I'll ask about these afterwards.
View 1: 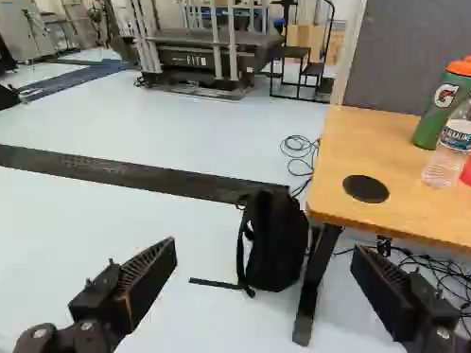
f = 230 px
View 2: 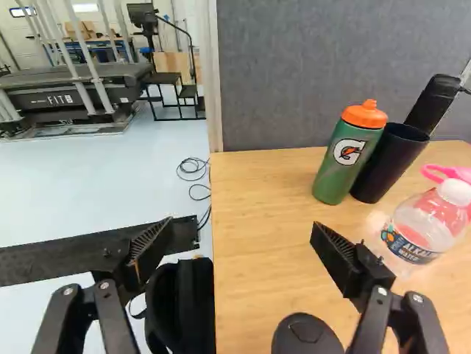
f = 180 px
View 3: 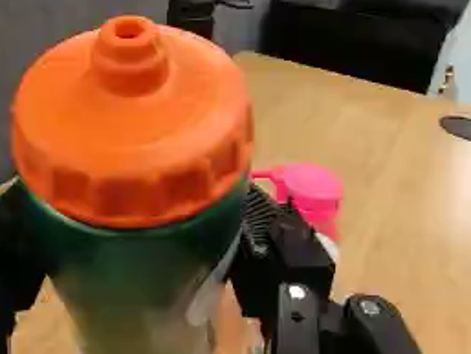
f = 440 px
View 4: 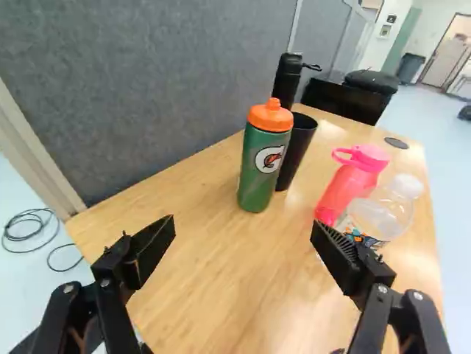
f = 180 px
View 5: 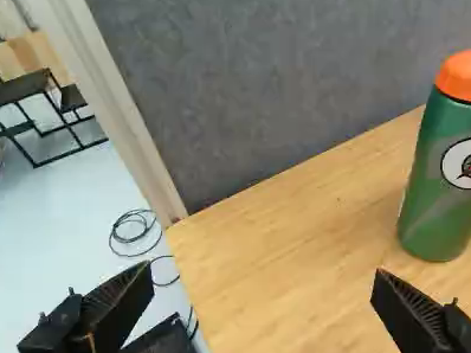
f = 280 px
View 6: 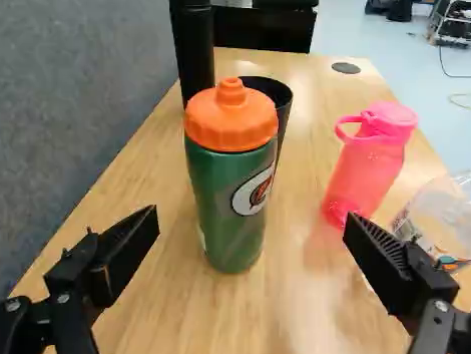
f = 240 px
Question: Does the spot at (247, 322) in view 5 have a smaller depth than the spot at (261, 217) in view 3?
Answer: no

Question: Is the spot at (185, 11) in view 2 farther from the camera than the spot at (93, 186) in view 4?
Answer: yes

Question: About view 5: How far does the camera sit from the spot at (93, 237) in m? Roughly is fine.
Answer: 1.6

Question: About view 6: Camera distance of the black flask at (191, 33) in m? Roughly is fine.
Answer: 0.4

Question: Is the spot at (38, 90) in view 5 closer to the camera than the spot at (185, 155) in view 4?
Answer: no

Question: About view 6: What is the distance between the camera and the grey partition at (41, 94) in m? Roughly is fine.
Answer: 0.3

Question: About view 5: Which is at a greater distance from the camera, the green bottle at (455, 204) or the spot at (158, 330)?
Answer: spot at (158, 330)

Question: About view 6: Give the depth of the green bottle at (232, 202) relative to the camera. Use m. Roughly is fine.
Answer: 0.2

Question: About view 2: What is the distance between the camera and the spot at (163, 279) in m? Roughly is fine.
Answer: 0.5

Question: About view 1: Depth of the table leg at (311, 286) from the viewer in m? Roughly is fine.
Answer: 0.9

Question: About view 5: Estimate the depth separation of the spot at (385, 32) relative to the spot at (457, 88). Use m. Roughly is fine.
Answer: 0.3

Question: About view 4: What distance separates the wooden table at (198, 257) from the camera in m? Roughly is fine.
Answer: 0.3

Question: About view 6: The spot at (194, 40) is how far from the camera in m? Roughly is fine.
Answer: 0.4

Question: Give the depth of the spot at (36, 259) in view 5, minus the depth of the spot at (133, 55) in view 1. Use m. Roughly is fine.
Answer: -1.6

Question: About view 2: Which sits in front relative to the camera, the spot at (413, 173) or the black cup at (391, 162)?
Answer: black cup at (391, 162)

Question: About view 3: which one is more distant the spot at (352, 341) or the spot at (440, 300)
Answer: spot at (440, 300)

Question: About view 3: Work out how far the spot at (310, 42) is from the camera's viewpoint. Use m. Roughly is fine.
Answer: 1.2

